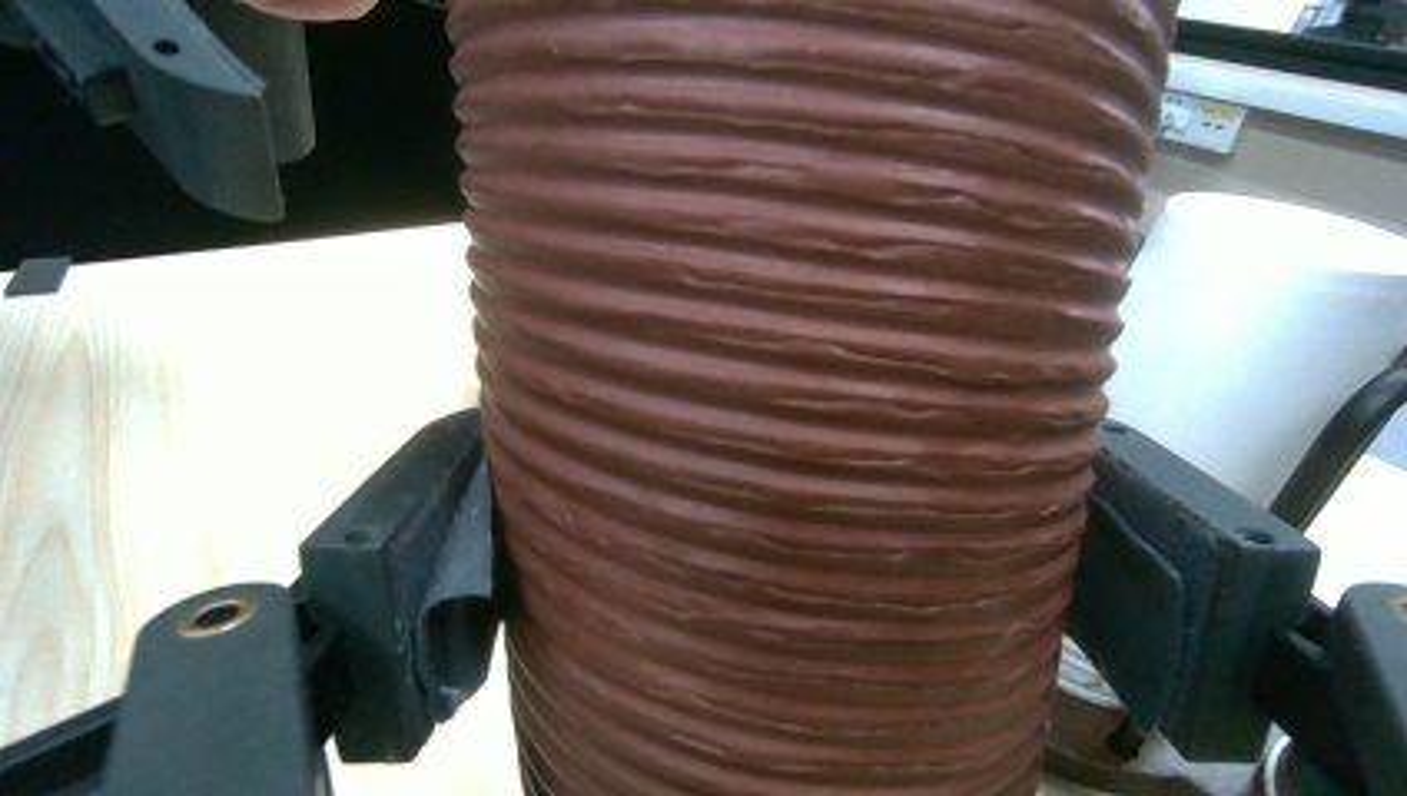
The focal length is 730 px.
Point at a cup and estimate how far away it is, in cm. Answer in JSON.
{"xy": [798, 399], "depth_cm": 5.5}
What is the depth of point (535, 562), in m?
0.067
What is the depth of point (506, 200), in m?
0.061
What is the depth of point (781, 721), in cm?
6.0
